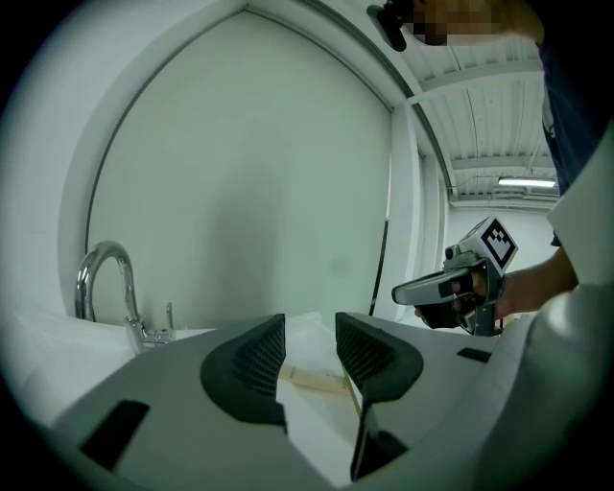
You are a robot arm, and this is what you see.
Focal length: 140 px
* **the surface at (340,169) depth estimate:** 700 millimeters
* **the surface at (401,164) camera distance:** 1024 millimeters
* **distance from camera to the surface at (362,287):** 913 millimeters
